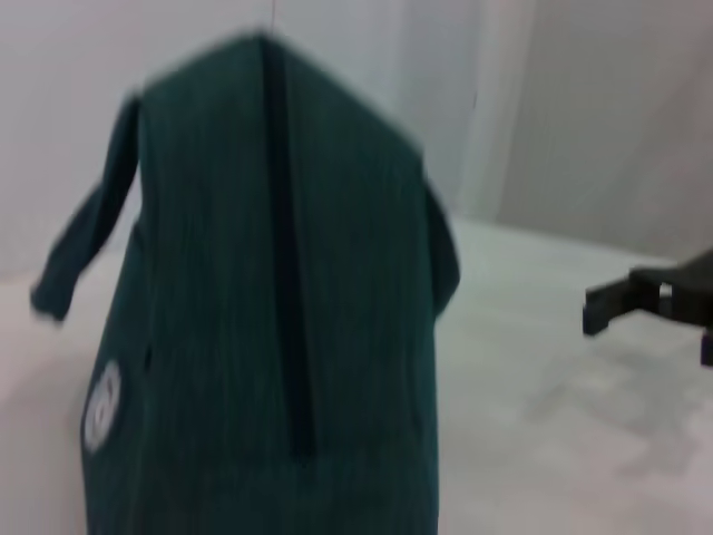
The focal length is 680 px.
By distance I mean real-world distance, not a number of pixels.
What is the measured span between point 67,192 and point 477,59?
3.004ft

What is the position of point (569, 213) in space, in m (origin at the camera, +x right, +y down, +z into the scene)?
(0.503, -0.131, 1.559)

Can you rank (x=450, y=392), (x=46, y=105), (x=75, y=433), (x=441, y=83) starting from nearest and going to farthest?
(x=75, y=433) < (x=450, y=392) < (x=46, y=105) < (x=441, y=83)

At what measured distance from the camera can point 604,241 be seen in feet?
5.062

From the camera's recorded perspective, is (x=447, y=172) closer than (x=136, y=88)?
No

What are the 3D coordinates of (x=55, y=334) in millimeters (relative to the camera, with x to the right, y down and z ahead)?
(-192, 42, 447)

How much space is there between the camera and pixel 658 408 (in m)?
0.448

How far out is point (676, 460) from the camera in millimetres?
389

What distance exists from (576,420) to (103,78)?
445mm

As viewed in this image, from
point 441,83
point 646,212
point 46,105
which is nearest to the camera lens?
point 46,105

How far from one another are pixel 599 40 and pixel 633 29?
0.067 m

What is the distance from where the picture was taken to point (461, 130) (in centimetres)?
130.5

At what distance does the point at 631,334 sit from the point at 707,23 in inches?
42.68

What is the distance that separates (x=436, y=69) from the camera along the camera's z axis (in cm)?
113.4

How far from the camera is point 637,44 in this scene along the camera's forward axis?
142.9cm

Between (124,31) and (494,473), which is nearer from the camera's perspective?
(494,473)

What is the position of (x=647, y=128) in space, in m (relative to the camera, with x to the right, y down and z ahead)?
(0.633, -0.302, 1.456)

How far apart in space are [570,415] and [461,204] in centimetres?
101.7

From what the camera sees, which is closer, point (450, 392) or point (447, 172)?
point (450, 392)

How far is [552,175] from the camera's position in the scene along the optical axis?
1556 mm

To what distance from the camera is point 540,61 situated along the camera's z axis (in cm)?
151.1

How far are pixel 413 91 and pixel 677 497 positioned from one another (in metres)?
0.832

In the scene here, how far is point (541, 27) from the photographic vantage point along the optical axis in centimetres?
149.6
